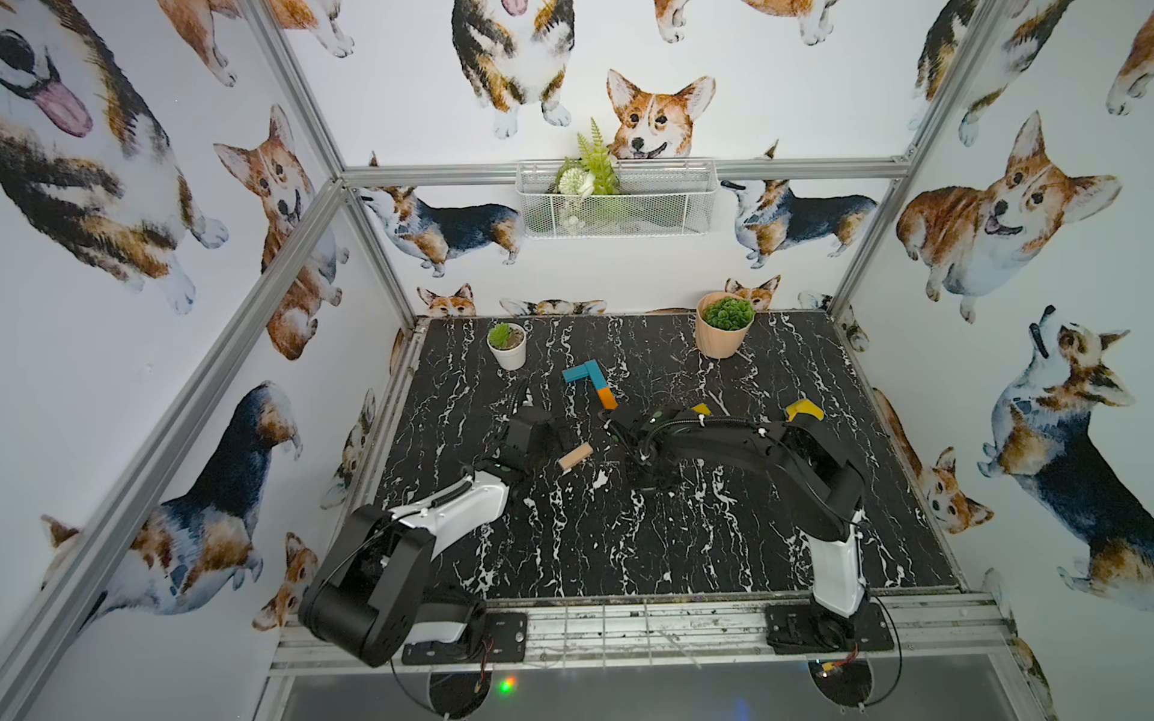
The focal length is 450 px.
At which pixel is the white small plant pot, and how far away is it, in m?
(508, 342), 1.069 m
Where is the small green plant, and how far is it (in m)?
(499, 337), 1.060 m
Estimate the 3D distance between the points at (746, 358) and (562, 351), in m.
0.473
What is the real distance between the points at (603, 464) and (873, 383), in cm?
72.9
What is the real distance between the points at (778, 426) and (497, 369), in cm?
74.9
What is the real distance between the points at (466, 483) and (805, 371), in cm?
87.7
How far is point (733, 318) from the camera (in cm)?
107.0
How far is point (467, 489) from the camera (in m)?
0.575
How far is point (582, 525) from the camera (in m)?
0.881
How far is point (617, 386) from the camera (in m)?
1.095
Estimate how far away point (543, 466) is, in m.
0.961
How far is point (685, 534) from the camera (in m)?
0.863
